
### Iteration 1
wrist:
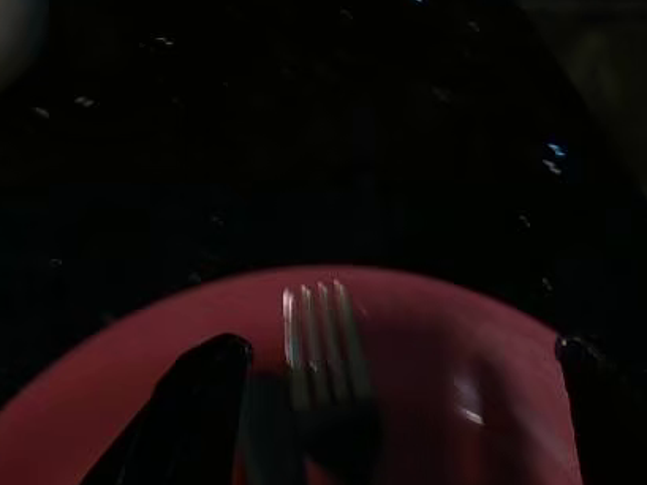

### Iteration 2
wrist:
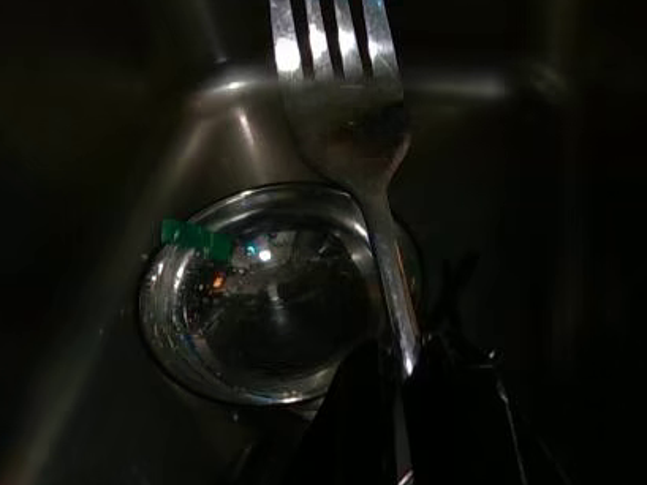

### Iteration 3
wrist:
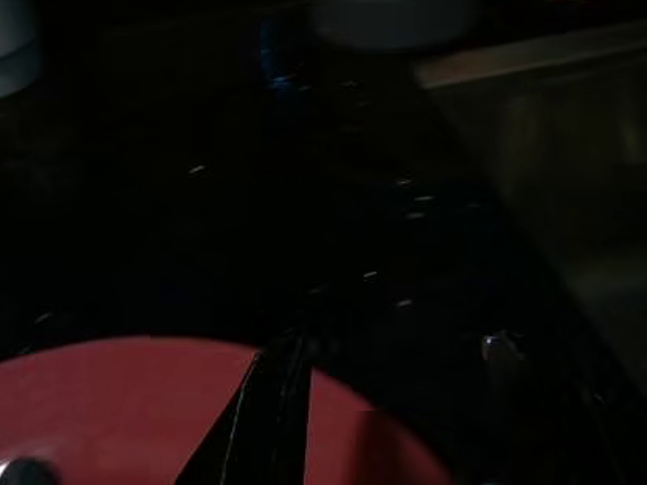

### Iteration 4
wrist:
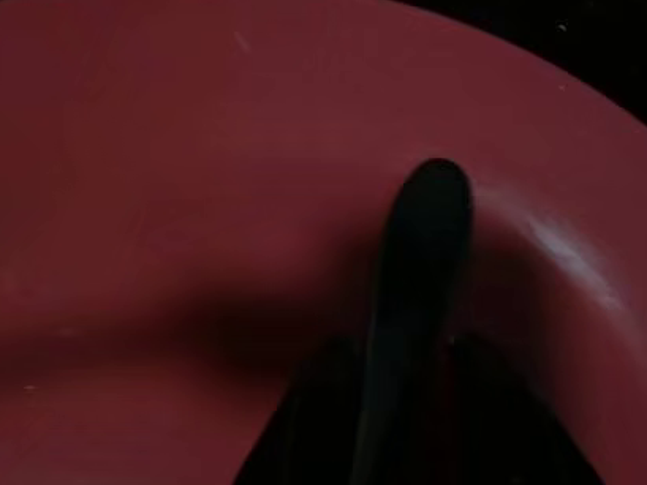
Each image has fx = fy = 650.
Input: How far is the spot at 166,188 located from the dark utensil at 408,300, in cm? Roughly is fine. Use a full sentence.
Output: A string stretched from the spot at 166,188 to the dark utensil at 408,300 would measure 5 centimeters.
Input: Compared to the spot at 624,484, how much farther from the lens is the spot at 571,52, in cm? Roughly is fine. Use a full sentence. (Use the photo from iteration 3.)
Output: Depth-wise, the spot at 571,52 exceeds the spot at 624,484 by 35 centimeters.
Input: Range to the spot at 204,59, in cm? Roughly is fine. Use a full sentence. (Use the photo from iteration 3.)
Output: Along the camera's viewing axis, the spot at 204,59 is 43 centimeters out.
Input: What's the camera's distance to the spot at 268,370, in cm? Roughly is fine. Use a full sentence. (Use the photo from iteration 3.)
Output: The spot at 268,370 lies at roughly 9 centimeters from the camera.
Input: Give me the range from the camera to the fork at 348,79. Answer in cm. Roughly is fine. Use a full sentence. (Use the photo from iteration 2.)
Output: The image puts the fork at 348,79 at a depth of 13 centimeters.
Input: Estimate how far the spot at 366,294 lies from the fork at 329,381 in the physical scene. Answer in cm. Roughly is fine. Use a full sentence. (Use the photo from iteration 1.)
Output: The spot at 366,294 lies at a distance from the fork at 329,381 of about 3 centimeters.
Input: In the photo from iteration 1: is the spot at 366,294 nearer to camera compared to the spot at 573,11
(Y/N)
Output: Y
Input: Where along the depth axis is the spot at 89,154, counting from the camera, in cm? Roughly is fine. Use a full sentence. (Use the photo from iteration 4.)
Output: The camera sees the spot at 89,154 at a depth of 12 centimeters.
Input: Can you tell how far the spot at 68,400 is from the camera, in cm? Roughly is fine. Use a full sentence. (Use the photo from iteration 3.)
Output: The depth of the spot at 68,400 is 20 centimeters.
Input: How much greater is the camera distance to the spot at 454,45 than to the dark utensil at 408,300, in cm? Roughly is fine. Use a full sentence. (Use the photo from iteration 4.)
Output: Relative to the dark utensil at 408,300, the spot at 454,45 is further back by 3 centimeters.
